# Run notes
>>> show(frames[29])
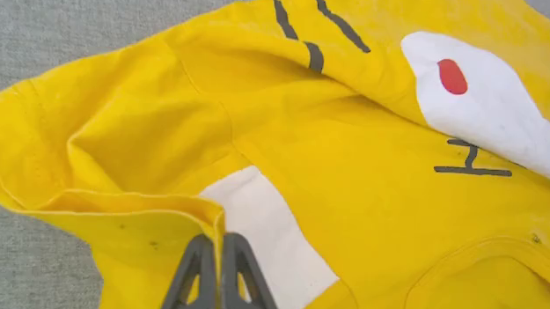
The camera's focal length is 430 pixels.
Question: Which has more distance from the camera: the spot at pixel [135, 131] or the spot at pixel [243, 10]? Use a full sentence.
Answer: Comparing how far the spot at pixel [243, 10] and the spot at pixel [135, 131] are from the camera, the farther is the spot at pixel [243, 10].

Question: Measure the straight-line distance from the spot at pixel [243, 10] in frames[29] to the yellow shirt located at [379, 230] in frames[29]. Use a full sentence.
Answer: In the real scene, the spot at pixel [243, 10] in frames[29] and the yellow shirt located at [379, 230] in frames[29] are separated by 4.7 inches, point to point.

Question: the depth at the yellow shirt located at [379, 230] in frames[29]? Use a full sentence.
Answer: The picture puts the yellow shirt located at [379, 230] in frames[29] at a depth of 7.9 inches.

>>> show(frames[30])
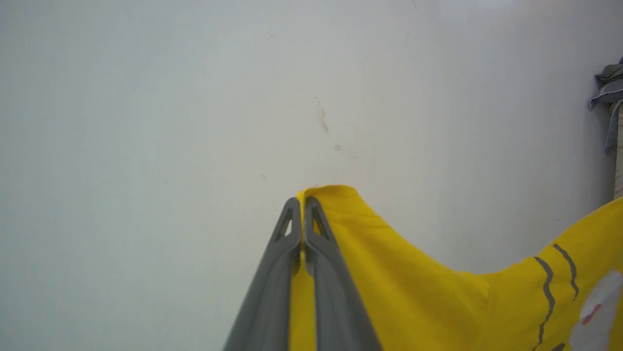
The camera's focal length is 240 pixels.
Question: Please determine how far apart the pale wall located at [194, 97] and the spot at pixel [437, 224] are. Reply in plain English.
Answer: Straight-line distance, the pale wall located at [194, 97] to the spot at pixel [437, 224]: 25.4 inches.

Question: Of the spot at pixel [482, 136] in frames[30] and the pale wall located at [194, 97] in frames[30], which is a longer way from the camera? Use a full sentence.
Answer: As for the spot at pixel [482, 136] in frames[30] and the pale wall located at [194, 97] in frames[30], the farther away is the spot at pixel [482, 136] in frames[30].

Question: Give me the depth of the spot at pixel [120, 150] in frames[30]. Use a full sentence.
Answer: The z-distance from the camera to the spot at pixel [120, 150] in frames[30] is 18.1 inches.

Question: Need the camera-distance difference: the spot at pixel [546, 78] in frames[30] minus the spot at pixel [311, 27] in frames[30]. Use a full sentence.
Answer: From the camera, the spot at pixel [546, 78] in frames[30] is more distant than the spot at pixel [311, 27] in frames[30] by 5.9 inches.

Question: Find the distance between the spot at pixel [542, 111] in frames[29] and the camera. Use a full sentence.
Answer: In camera coordinates, the spot at pixel [542, 111] in frames[29] has a depth of 10.7 inches.

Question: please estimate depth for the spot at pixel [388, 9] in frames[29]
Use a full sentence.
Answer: The range from the camera to the spot at pixel [388, 9] in frames[29] is 10.3 inches.

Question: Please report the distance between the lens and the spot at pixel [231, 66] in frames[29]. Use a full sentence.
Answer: The spot at pixel [231, 66] in frames[29] appears at a camera distance of 7.5 inches.

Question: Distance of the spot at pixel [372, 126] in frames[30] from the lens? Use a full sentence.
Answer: The picture puts the spot at pixel [372, 126] in frames[30] at a depth of 22.5 inches.

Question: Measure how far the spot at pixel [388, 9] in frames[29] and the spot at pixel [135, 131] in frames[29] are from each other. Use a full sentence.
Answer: Between the spot at pixel [388, 9] in frames[29] and the spot at pixel [135, 131] in frames[29], the distance is 6.8 inches.

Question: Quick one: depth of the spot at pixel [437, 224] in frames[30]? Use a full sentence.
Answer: Along the camera's viewing axis, the spot at pixel [437, 224] in frames[30] is 24.1 inches out.

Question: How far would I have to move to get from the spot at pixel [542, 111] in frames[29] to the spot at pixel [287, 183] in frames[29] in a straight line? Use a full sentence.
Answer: In the real scene, the spot at pixel [542, 111] in frames[29] and the spot at pixel [287, 183] in frames[29] are separated by 7.1 inches, point to point.

